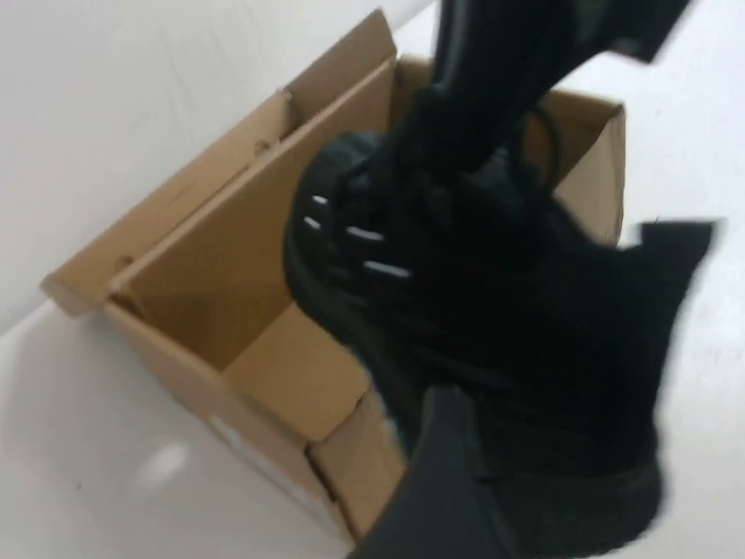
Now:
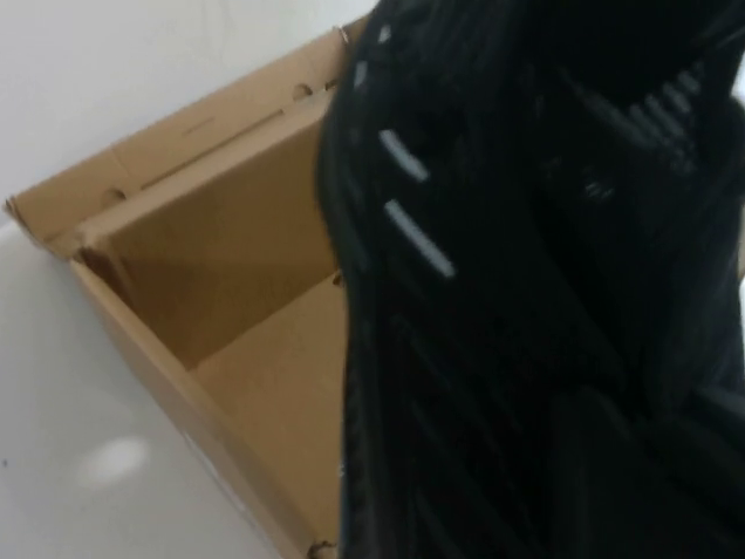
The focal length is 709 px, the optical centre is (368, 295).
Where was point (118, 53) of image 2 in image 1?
[106, 148]
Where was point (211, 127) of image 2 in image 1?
[192, 191]
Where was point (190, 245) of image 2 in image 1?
[191, 279]
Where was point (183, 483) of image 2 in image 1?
[221, 465]
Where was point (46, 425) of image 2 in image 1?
[106, 447]
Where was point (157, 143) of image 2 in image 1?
[151, 213]
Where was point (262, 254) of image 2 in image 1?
[250, 278]
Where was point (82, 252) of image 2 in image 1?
[111, 296]
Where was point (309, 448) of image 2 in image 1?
[314, 417]
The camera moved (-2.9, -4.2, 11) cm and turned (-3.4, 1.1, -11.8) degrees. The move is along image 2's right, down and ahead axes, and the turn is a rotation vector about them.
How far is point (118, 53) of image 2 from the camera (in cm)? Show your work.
In image 1: (106, 148)
Lens distortion: small
With the camera's turn undone = (106, 148) rotated by (3.4, -1.1, 11.8) degrees = (127, 49)
Shift in x = 127 - 118 = 9 px, too small to triangulate
Estimated depth ≈ 57.9 cm
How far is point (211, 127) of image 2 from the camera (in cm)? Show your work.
In image 1: (192, 191)
Lens distortion: small
With the camera's turn undone = (192, 191) rotated by (3.4, -1.1, 11.8) degrees = (205, 111)
Shift in y = 111 - 127 = -16 px
Pixels from centre = 111 - 295 = -184 px
Depth = (focal length * move down - pixels from centre * move ahead) / shift = (709 * (-4.2) - (-184) * 11) / (-16) = (-2977.8 - (-2024)) / (-16) = -953.8 / (-16) = 59.6 cm
